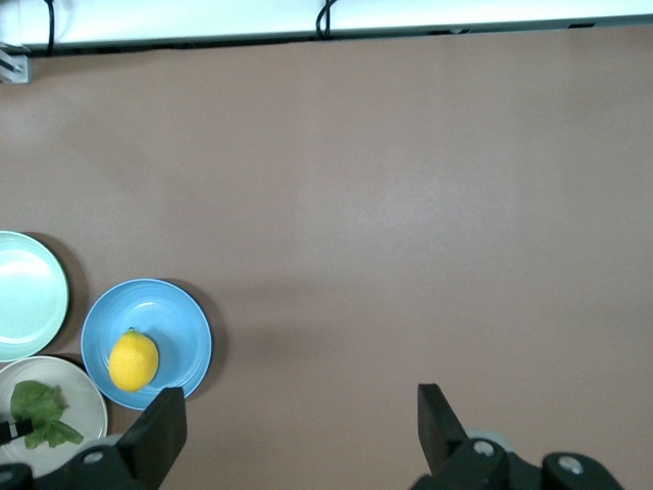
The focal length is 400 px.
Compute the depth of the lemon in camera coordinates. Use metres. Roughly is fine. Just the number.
0.56
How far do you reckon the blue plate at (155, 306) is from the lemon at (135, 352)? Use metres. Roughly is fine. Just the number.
0.08
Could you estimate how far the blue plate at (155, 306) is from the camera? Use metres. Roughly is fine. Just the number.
0.61
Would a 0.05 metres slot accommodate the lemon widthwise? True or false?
false
